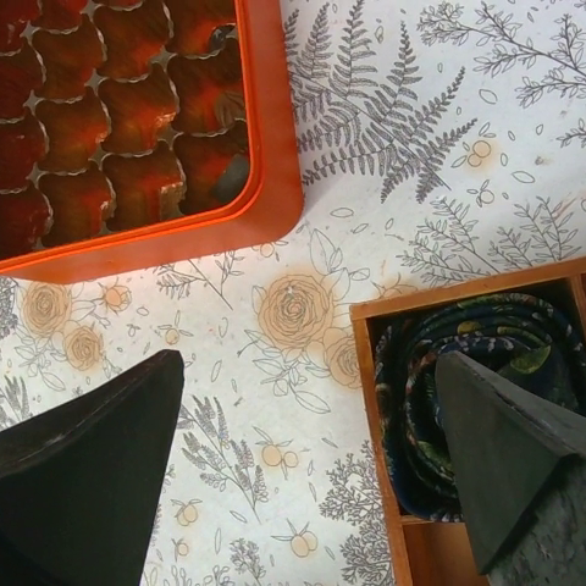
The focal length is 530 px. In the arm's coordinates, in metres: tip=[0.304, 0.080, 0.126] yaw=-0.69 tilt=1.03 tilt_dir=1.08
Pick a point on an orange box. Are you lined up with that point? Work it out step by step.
Orange box: at (60, 200)
Spot straight below the gripper: (368, 363)
Offset right in the picture ≈ -0.177 m
Offset up in the picture ≈ 0.091 m
Picture right, in the arm's axes = (cos(yaw), sin(yaw)) = (cos(-0.69), sin(-0.69)) = (0.771, -0.637)
Picture up, in the arm's axes = (-sin(yaw), cos(yaw)) = (0.637, 0.771)
Move = offset right · picture right + offset up · picture up = -0.177 · (0.771, -0.637) + 0.091 · (0.637, 0.771) = (-0.079, 0.183) m
Goal = tip + move = (0.304, 0.080) + (-0.079, 0.183) = (0.225, 0.263) m
Distance to move = √((-0.079)² + 0.183²) = 0.199 m
Lined up (within 0.02 m)? 0.199 ≥ 0.02, so no
